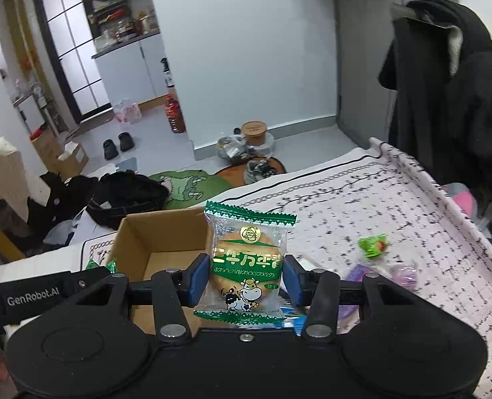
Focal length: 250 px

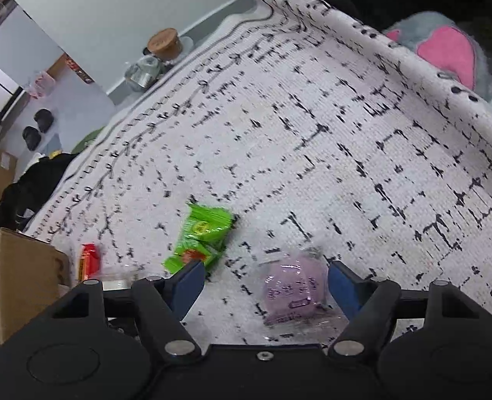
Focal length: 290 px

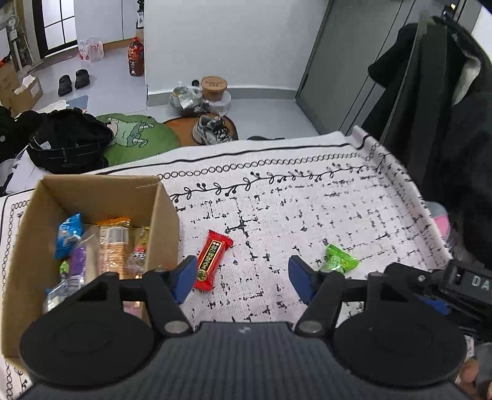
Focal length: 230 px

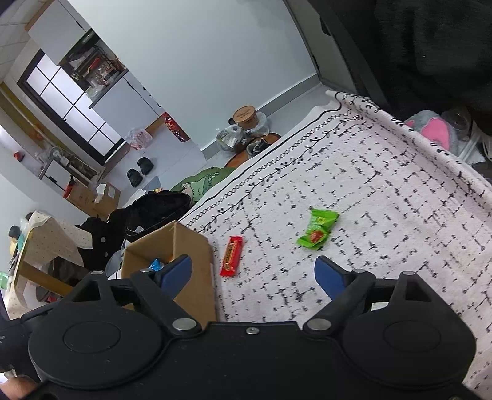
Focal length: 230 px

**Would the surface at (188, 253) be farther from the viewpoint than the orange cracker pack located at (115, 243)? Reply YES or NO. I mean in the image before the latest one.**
YES

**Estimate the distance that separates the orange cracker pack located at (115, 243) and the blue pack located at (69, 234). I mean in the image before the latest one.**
About 2.3 inches

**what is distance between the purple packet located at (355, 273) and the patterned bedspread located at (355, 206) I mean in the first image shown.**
About 5.5 inches

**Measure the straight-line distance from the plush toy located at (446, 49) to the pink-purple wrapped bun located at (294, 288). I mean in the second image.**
About 7.7 inches

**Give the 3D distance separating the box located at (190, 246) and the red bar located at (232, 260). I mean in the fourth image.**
About 2.7 inches

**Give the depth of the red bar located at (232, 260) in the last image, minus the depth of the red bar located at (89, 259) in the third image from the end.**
4.0 inches

